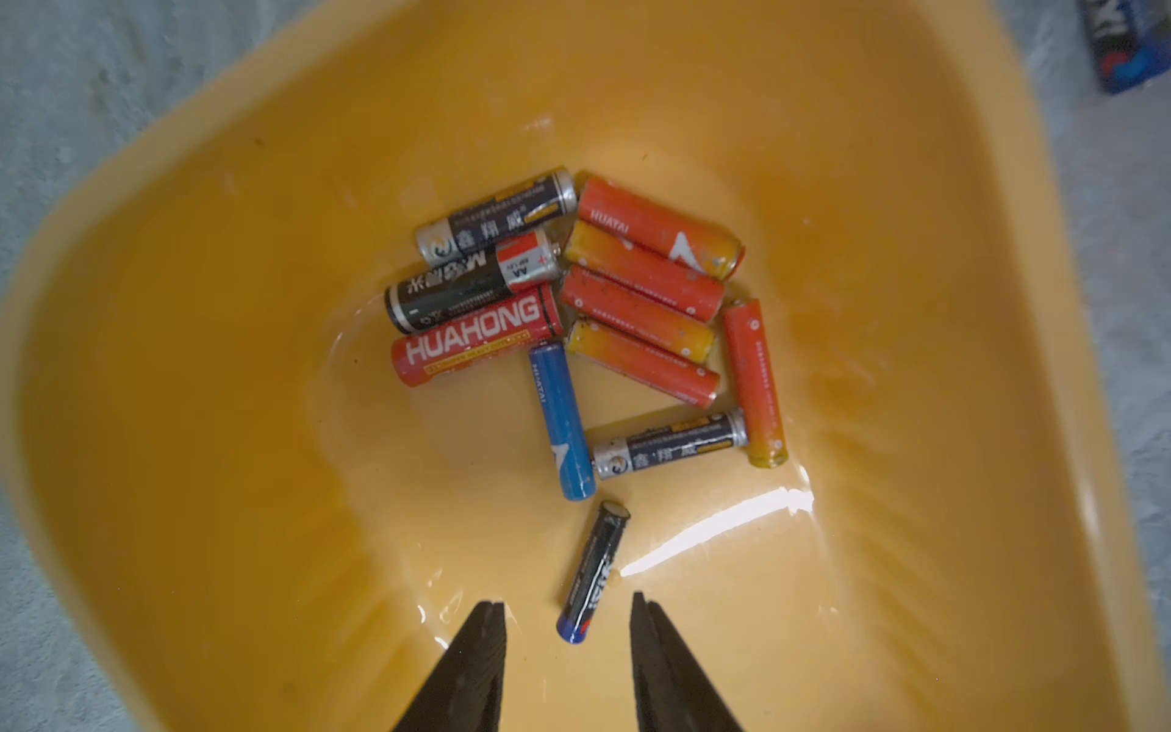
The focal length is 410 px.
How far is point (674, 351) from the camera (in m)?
0.109
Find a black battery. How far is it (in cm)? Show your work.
Position in the image: (607, 529)
Edge pixels: (567, 641), (617, 504)
Size in the image = √((617 − 567)² + (641 − 504)²) = 146 px
True size ≈ 4.6 cm
Depth = focal length × true size ÷ size in the image = 410 × 4.6 ÷ 146 = 12.9 cm
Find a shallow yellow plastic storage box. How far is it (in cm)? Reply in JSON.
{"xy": [278, 514], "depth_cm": 11.0}
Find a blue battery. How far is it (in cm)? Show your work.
Position in the image: (546, 357)
Edge pixels: (544, 345), (583, 499)
Size in the image = √((583 − 544)² + (499 − 345)²) = 159 px
True size ≈ 4.3 cm
Depth = focal length × true size ÷ size in the image = 410 × 4.3 ÷ 159 = 11.1 cm
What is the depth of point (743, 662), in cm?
13.1
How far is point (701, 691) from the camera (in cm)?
6.4
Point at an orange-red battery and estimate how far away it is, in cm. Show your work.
Position in the image: (741, 313)
Edge pixels: (740, 301), (770, 467)
Size in the image = √((770 − 740)² + (467 − 301)²) = 169 px
True size ≈ 4.3 cm
Depth = focal length × true size ÷ size in the image = 410 × 4.3 ÷ 169 = 10.4 cm
